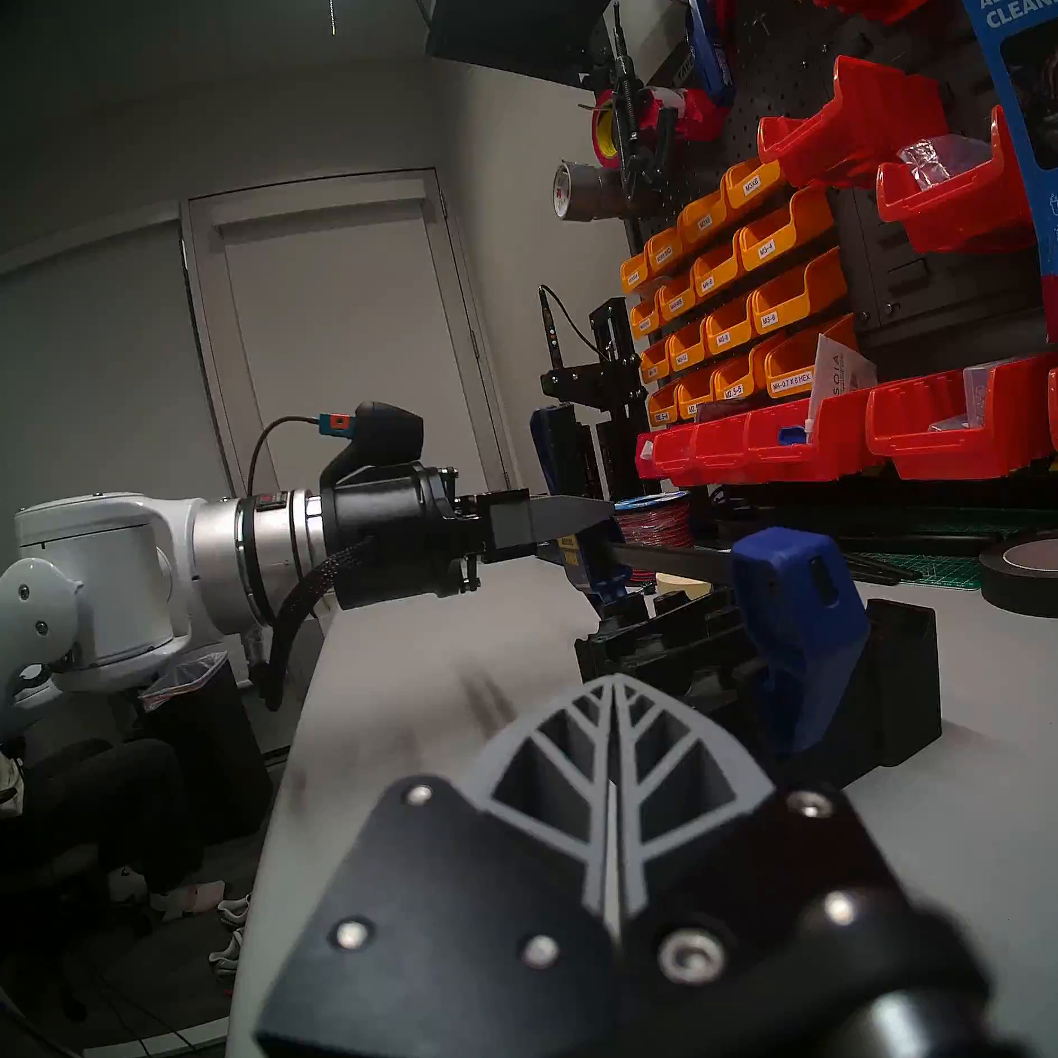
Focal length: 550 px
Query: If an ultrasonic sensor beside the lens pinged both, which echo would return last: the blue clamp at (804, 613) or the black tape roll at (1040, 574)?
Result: the black tape roll
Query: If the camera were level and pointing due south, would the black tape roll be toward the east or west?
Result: west
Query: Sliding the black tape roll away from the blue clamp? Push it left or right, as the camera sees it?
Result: right
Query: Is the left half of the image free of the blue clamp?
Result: yes
